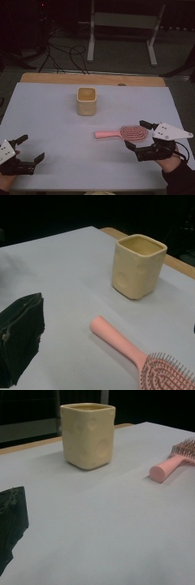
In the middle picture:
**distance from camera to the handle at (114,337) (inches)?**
10.8 inches

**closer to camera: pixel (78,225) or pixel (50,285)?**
Pixel (50,285)

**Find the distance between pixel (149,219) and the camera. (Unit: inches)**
61.5 inches

